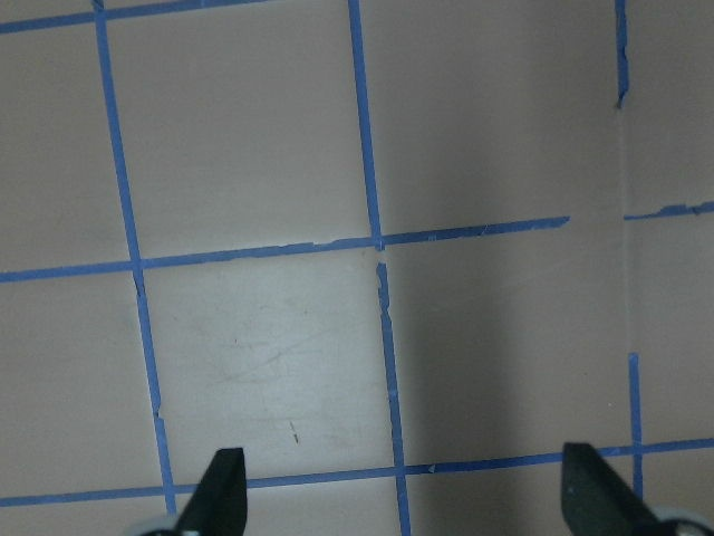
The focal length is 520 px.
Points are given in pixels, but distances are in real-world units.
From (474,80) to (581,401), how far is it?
33.3 centimetres

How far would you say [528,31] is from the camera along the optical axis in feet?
1.569

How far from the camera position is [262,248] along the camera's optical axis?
1.667ft

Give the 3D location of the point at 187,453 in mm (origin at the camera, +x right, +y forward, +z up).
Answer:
(-181, 536, -194)

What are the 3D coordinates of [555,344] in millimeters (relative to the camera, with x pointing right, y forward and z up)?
(192, 514, -77)

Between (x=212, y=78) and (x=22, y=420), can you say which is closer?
(x=212, y=78)

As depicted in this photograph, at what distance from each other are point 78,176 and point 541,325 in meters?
0.478

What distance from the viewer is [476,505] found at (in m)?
0.536

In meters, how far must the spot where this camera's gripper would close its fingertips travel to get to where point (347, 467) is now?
0.403

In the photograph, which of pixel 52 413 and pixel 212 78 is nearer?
pixel 212 78

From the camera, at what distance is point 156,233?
20.02 inches

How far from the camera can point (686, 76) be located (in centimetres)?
48.0

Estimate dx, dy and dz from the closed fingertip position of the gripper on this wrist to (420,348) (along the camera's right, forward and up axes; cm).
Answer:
(4.6, 35.7, -2.3)

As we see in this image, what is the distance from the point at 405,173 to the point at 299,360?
0.699 feet

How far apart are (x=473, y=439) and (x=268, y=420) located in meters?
0.211

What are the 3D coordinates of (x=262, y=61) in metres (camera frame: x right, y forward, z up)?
(-0.093, 0.486, 0.193)

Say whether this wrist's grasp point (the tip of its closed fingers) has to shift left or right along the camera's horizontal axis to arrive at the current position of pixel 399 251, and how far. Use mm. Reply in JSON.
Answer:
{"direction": "right", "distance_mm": 25}

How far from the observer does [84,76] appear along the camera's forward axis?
491 mm

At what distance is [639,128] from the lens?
0.487m

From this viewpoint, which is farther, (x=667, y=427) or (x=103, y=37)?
(x=667, y=427)

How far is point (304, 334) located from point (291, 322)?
0.017 metres

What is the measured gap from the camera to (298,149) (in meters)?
0.496

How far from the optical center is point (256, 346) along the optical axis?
1.708ft

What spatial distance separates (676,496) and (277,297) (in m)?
0.460

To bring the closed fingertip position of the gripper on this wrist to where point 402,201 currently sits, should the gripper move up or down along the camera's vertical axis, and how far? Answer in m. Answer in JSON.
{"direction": "up", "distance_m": 0.122}
